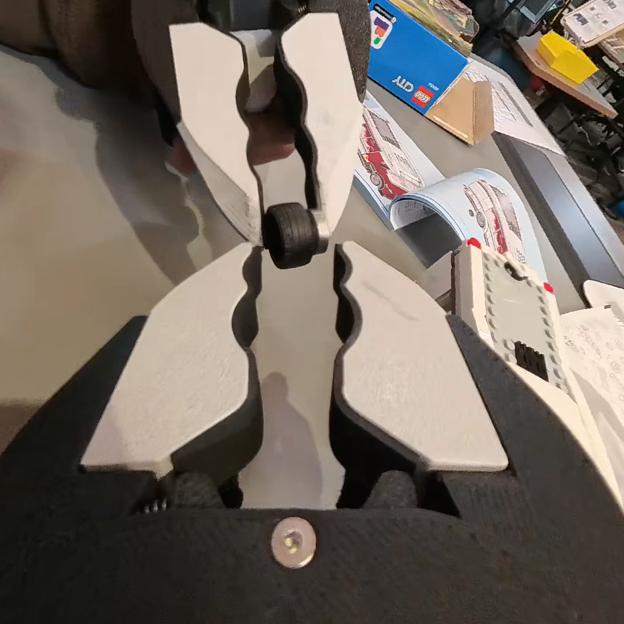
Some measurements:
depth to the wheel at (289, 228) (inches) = 5.1
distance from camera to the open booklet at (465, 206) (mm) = 304
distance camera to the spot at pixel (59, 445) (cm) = 6.7
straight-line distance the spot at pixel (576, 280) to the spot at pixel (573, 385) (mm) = 293
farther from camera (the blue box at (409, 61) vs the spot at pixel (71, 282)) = blue box at (409, 61)
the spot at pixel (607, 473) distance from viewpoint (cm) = 17.0
